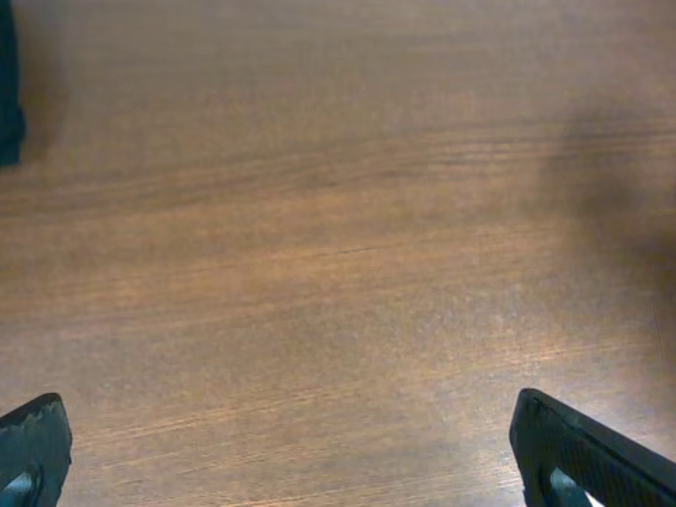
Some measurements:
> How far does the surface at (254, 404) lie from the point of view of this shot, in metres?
0.309 metres.
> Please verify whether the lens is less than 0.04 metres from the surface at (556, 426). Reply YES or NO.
NO.
